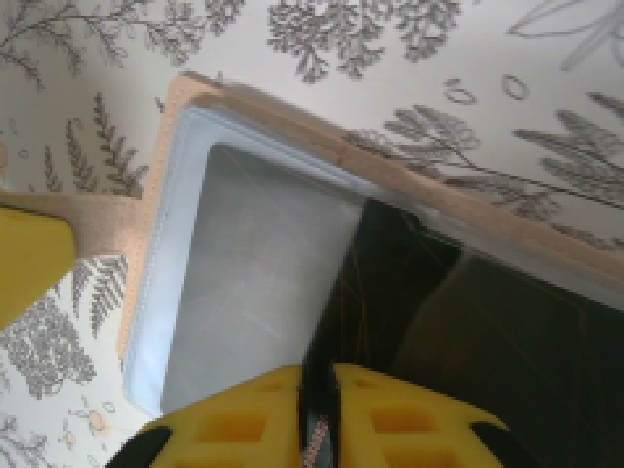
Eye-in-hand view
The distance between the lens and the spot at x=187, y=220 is 12.0 centimeters.
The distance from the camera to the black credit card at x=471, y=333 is 9.3 centimeters.
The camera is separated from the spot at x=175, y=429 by 6.1 centimeters.
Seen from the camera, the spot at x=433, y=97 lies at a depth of 8.3 centimeters.
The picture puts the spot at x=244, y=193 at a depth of 11.3 centimeters.
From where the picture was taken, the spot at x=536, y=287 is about 8.2 centimeters away.
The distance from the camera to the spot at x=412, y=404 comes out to 7.0 centimeters.
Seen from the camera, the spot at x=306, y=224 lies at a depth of 10.9 centimeters.
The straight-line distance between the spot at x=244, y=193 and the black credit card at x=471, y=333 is 7.1 centimeters.
